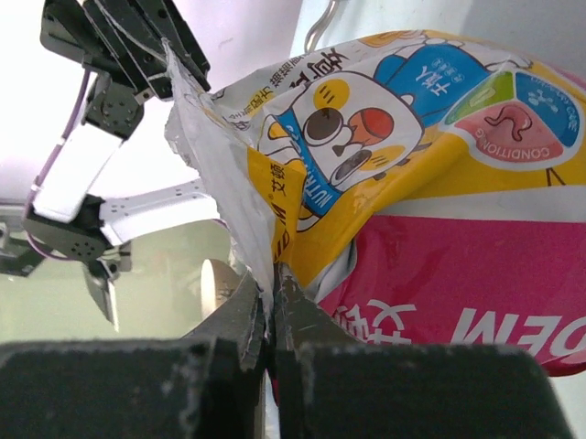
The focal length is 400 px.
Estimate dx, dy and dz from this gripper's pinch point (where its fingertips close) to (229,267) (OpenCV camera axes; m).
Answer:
(-0.162, 0.109, 0.888)

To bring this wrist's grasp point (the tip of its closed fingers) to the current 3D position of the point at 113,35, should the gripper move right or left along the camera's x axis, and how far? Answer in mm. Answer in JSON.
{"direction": "left", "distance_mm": 150}

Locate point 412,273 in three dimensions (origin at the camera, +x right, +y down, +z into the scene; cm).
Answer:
(4.6, 2.1, 15.5)

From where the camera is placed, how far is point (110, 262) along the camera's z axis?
0.934m

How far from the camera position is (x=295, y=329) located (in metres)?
0.081

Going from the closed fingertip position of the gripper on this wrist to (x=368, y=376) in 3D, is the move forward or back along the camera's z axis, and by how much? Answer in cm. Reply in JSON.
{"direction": "back", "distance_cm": 11.6}

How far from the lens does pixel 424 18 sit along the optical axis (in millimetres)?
423

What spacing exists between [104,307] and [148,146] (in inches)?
16.83

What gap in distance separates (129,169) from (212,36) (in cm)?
35.6

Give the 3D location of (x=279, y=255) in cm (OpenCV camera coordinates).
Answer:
(-0.5, 1.3, 13.7)

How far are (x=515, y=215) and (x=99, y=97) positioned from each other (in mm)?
436

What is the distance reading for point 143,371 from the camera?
1.26 inches

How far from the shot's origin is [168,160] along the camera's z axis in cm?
91.9

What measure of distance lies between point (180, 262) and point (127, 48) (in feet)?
4.210

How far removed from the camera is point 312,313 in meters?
0.092

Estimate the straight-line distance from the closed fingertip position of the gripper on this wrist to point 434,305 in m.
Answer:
0.066

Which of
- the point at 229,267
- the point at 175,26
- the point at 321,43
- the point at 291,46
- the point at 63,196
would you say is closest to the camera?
the point at 175,26

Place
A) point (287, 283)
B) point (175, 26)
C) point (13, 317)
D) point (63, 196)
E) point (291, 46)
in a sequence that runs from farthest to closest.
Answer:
point (13, 317)
point (291, 46)
point (63, 196)
point (175, 26)
point (287, 283)

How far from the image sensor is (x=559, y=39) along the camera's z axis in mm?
293

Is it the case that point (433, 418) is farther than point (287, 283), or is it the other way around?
point (287, 283)

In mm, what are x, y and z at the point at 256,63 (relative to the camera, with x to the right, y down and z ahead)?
(-78, -334, 838)

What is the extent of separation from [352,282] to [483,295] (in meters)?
0.055

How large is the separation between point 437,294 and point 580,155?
0.090 metres

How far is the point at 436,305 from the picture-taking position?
15.8 cm

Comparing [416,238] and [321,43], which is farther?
[321,43]

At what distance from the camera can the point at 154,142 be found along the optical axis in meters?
0.879

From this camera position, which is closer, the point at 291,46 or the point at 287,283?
the point at 287,283
